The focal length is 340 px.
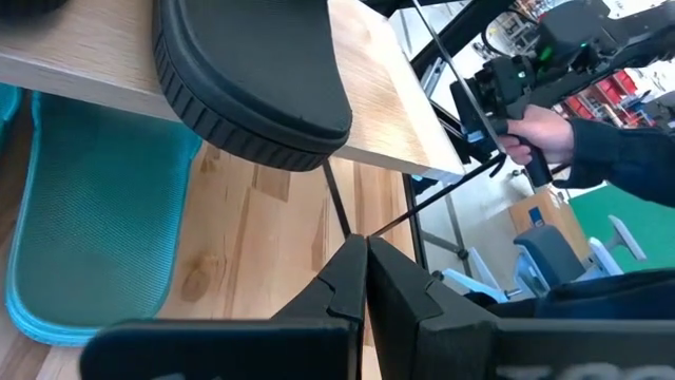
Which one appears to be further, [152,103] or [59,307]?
[59,307]

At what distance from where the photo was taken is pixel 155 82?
128 millimetres

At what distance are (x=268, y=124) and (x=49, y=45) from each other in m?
0.08

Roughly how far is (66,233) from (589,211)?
10.567ft

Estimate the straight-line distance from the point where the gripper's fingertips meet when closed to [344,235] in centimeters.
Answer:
26.6

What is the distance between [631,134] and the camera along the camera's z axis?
0.39 m

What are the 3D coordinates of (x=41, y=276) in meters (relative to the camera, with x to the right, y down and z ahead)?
(-0.155, 0.043, 0.176)

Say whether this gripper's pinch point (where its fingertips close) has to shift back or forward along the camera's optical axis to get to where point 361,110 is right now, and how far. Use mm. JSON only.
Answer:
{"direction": "forward", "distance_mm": 123}

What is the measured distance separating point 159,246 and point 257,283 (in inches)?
3.47

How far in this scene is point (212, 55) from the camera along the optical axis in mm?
107

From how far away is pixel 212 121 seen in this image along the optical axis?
11.1cm

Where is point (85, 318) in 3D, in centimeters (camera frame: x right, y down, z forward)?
(-13.4, 6.6, 17.8)

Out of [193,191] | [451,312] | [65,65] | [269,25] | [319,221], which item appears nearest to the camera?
[451,312]

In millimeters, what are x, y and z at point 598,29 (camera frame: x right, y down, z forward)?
(251, -159, 328)

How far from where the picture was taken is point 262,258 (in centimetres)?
29.7

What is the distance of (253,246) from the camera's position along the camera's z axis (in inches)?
11.71

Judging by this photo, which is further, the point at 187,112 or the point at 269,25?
the point at 269,25

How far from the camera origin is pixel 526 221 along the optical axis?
117.41 inches

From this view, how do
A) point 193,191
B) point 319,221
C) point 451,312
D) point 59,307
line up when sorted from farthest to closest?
1. point 319,221
2. point 193,191
3. point 59,307
4. point 451,312

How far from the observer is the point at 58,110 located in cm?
22.2

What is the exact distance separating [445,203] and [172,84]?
2600 millimetres

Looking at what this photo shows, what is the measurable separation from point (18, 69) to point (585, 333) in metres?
0.15

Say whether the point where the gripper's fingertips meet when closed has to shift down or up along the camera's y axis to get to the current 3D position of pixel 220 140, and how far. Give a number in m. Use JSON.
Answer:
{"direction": "up", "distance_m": 0.037}

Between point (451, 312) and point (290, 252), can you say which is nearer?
point (451, 312)

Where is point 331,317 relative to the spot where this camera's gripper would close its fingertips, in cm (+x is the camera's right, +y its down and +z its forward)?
(-1.2, 0.2, -5.1)

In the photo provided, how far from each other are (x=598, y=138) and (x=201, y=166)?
428mm

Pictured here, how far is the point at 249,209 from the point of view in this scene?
1.034ft
